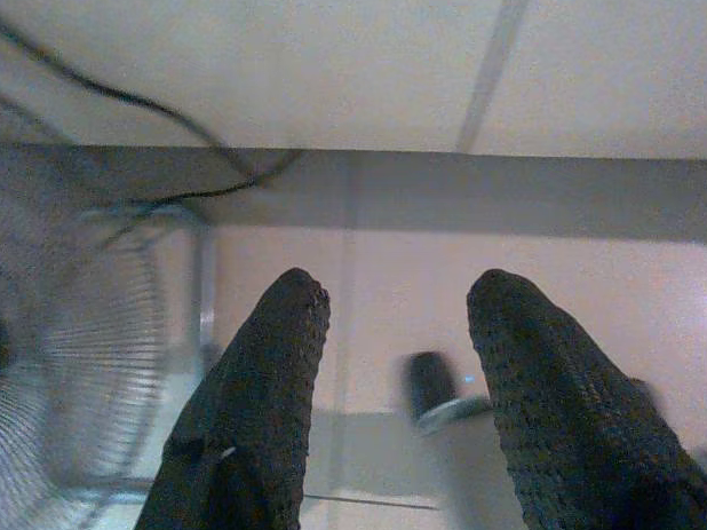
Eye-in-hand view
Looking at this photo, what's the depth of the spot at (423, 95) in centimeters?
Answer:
47.4
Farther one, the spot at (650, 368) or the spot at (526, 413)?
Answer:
spot at (650, 368)
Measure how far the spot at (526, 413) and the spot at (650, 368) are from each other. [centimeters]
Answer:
65.2
